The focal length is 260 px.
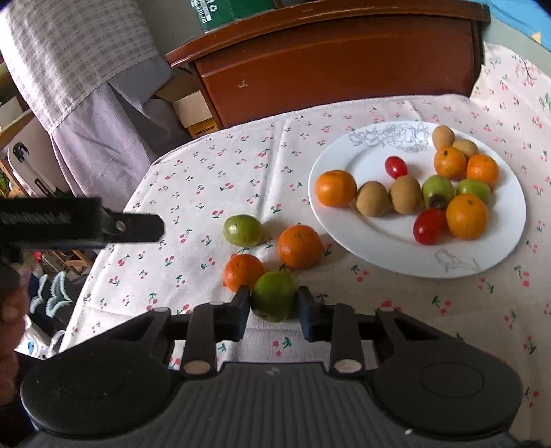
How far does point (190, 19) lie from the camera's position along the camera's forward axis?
1.808ft

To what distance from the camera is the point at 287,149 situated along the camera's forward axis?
11.86 inches

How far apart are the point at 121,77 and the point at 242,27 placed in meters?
0.35

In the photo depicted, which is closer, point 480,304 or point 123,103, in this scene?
point 480,304

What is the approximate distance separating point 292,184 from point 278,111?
183 mm

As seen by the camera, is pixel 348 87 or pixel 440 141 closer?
pixel 440 141

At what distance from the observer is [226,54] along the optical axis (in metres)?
0.30

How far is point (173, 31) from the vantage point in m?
0.58

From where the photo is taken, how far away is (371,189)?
0.18 metres

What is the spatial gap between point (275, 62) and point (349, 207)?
0.828 feet

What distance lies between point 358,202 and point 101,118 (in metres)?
0.56

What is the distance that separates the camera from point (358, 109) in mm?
321

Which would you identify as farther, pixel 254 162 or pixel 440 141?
pixel 254 162

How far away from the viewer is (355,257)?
0.585 ft

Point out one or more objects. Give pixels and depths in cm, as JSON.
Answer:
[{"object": "green fruit", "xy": [243, 230], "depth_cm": 20.5}, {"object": "plate", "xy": [344, 234], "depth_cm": 17.7}]

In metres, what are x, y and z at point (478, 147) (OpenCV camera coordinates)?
(0.212, -0.087, 0.190)

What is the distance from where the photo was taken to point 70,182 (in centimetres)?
52.7

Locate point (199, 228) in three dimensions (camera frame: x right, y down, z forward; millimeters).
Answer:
(-75, -3, 258)
